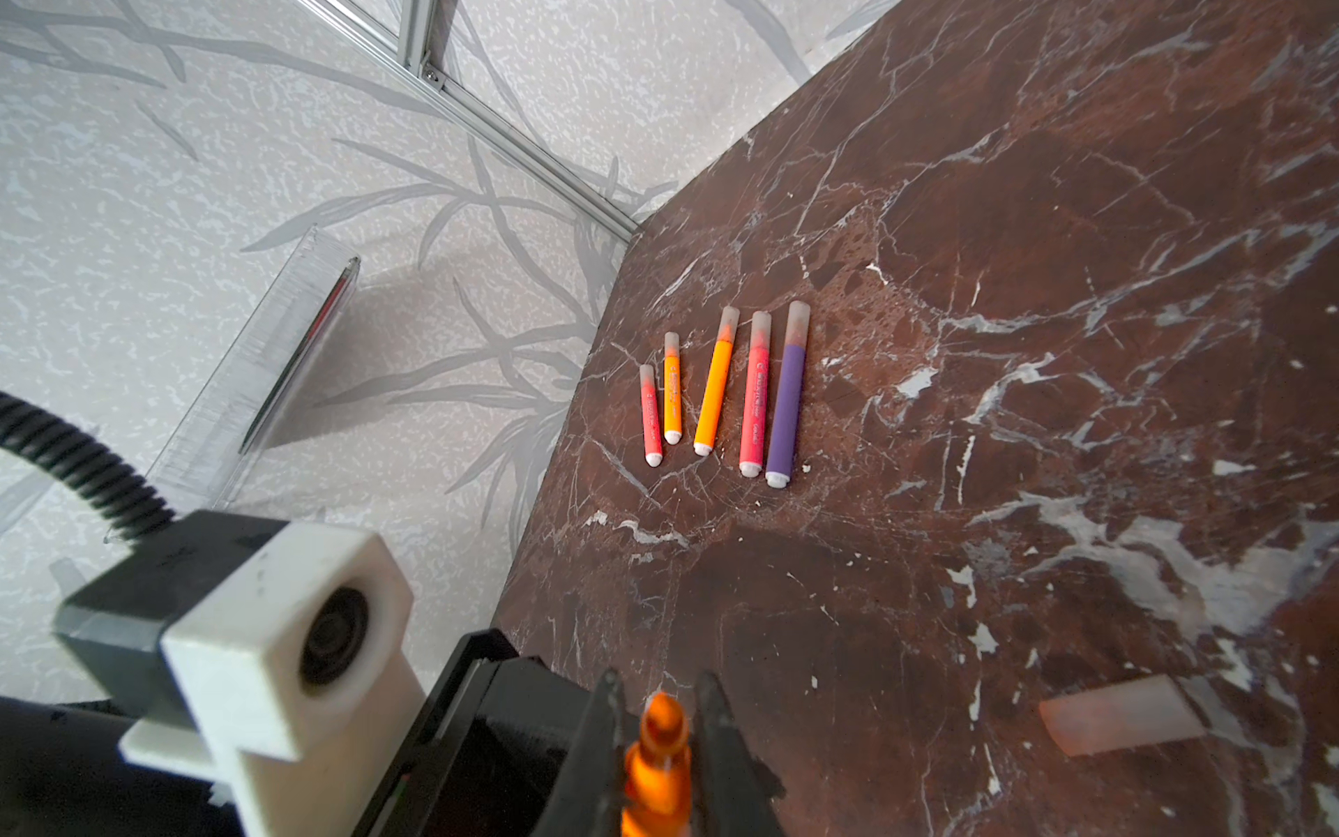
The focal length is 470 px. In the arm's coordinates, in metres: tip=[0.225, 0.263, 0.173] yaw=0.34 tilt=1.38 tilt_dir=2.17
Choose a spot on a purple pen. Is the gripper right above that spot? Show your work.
Purple pen: pixel (797, 321)
Where the gripper would land: (1021, 784)
Gap right in the image ≈ -0.007 m
Gap up in the image ≈ 0.260 m
Image right, in the arm's axes = (cos(yaw), sin(yaw)) = (cos(0.34), sin(0.34)) = (0.943, 0.333)
Image up, in the arm's axes = (-sin(yaw), cos(yaw)) = (-0.333, 0.943)
Move = gap right × image right + gap up × image up = -0.007 × (0.943, 0.333) + 0.260 × (-0.333, 0.943) = (-0.093, 0.243) m
Goal = tip + move = (0.225, 0.263) + (-0.093, 0.243) = (0.132, 0.506) m
Length of the move = √((-0.093)² + 0.243²) = 0.260 m
Lined up (within 0.02 m)? 0.260 ≥ 0.02, so no
